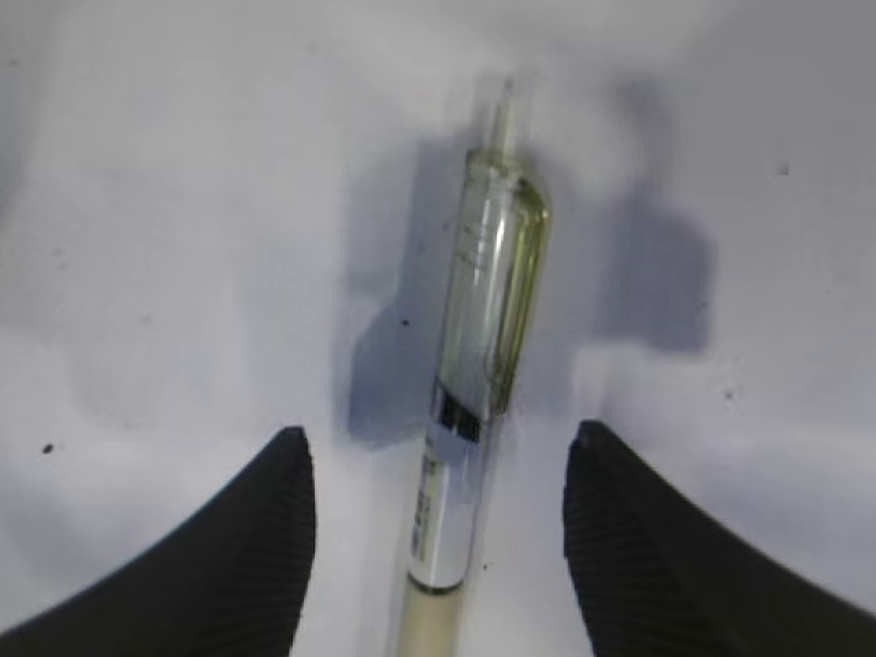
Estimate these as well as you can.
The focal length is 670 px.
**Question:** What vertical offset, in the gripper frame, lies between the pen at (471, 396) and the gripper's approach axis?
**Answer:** up 0.6 cm

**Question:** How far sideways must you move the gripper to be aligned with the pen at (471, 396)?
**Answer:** right 0.7 cm

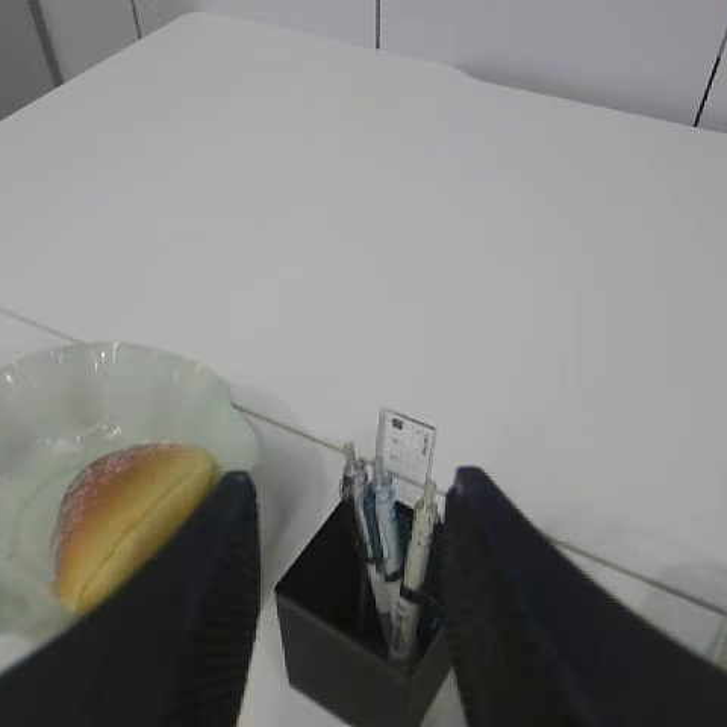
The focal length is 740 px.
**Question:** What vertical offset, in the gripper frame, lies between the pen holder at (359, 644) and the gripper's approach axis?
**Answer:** down 18.4 cm

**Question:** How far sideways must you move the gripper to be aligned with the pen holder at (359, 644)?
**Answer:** right 0.7 cm

